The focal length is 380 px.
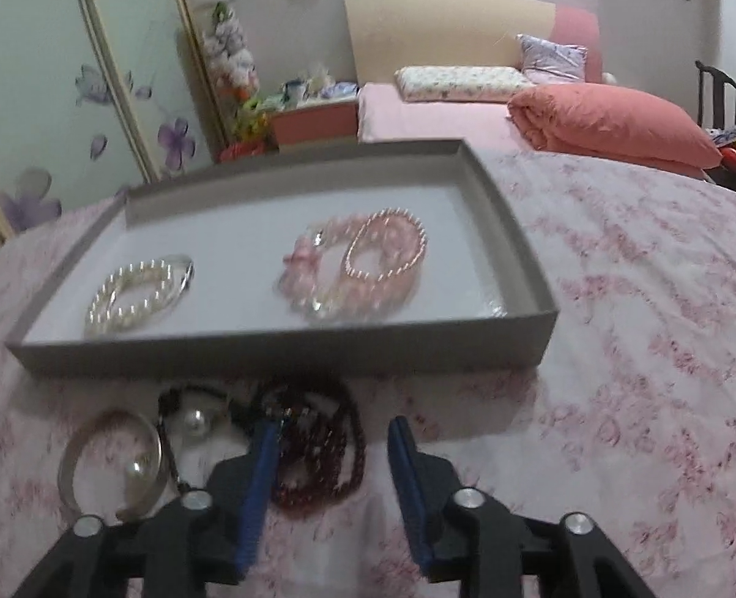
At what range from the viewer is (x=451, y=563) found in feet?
0.194

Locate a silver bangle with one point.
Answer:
(139,297)

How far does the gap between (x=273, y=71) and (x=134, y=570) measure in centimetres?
233.7

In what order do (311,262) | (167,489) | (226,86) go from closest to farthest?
(167,489) → (311,262) → (226,86)

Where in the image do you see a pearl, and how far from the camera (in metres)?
(194,419), 0.146 metres

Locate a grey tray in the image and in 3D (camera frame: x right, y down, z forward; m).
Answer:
(273, 349), at (-0.039, 0.021, 0.151)

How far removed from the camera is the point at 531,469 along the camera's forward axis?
126mm

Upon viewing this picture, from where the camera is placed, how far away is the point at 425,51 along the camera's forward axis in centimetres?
171.9

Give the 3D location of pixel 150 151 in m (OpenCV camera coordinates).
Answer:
(-0.934, -0.683, 1.374)

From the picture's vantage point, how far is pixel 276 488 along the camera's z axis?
0.421 ft

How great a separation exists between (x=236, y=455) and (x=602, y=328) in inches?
7.55

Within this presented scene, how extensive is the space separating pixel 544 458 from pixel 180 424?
6.38 inches

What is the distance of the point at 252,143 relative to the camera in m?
1.899

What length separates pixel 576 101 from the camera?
90.3 centimetres

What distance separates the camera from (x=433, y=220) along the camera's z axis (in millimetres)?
255

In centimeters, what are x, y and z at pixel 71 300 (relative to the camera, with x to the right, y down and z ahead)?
(-23.8, -0.6, 23.5)

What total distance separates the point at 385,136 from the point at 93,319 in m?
1.230

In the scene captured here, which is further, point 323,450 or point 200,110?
point 200,110

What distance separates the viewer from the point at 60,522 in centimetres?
11.1

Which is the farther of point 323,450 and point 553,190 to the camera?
point 553,190
